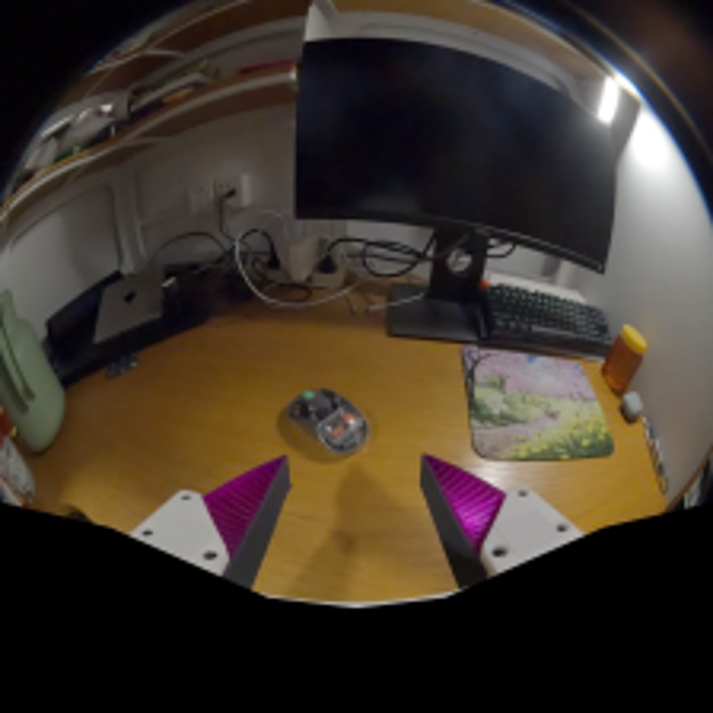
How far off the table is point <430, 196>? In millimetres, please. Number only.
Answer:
226
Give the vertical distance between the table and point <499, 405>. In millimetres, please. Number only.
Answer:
0
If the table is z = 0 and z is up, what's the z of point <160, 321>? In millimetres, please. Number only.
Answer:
37
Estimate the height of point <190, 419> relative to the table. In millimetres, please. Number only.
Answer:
0
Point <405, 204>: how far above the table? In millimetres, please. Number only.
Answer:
209
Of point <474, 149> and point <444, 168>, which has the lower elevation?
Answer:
point <444, 168>
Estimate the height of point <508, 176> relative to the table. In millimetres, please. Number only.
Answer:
284
